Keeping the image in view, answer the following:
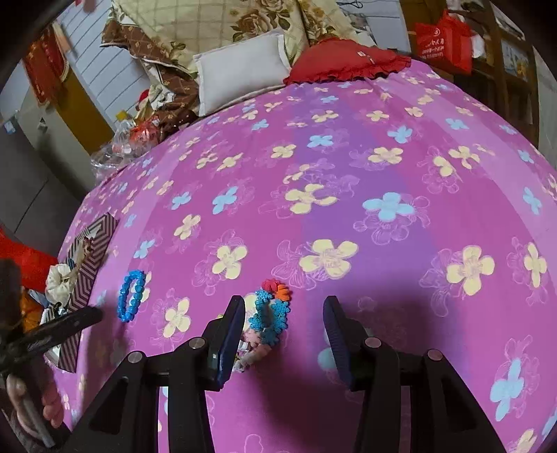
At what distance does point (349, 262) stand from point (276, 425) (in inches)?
5.10

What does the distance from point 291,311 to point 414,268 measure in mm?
96

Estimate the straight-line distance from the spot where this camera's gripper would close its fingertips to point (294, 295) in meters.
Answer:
0.030

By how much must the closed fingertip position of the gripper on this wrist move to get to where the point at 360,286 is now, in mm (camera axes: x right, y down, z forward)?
(56, -9, 14)

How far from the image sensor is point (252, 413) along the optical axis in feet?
0.376

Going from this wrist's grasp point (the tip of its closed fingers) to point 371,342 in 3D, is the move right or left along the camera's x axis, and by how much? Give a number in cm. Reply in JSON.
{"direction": "right", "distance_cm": 3.5}

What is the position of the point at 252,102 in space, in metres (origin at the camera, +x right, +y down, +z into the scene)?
(-0.077, -0.400, 0.495)

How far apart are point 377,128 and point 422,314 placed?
251 mm

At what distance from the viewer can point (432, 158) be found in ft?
0.597

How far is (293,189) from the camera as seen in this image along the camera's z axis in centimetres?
22.3

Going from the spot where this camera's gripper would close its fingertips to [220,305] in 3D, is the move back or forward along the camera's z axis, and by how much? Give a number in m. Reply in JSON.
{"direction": "forward", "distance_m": 0.044}

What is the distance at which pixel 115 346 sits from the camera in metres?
0.185

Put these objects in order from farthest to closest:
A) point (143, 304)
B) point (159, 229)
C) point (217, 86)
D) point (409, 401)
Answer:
point (217, 86), point (159, 229), point (143, 304), point (409, 401)

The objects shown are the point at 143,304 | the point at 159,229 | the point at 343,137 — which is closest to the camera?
the point at 143,304

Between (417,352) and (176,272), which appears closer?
(417,352)

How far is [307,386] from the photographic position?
117mm

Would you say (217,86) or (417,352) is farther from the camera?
(217,86)

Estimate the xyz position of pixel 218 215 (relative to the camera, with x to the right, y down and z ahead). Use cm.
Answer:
(-7.3, -3.7, 24.2)

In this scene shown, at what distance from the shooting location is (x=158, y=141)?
76.4 cm

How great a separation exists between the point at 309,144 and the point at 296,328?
235 mm

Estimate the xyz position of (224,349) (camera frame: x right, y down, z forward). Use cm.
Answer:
(-2.3, 4.2, 7.8)

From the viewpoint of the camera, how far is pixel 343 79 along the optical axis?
407 millimetres

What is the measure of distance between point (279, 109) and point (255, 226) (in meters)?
0.328

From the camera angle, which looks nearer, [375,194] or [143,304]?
[375,194]

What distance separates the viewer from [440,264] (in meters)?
0.127

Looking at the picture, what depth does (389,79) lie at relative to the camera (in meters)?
0.347

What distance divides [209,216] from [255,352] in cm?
16.9
